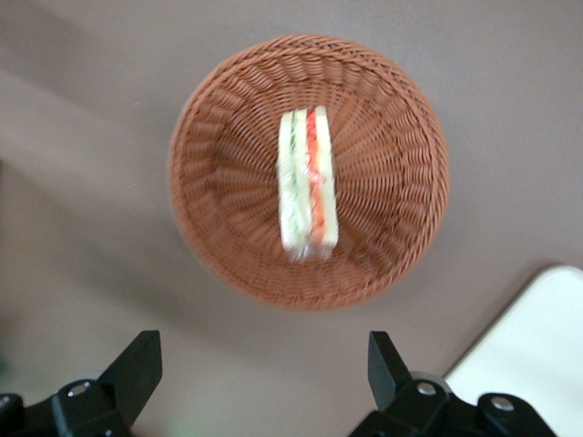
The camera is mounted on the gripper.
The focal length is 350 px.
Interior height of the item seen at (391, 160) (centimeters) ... 4.2 centimetres
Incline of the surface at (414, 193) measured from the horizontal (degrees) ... 63 deg
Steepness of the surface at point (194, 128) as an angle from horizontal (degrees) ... 61 deg
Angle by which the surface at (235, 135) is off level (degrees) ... 6 deg
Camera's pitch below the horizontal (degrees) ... 71 deg
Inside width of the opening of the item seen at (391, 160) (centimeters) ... 27.5 centimetres
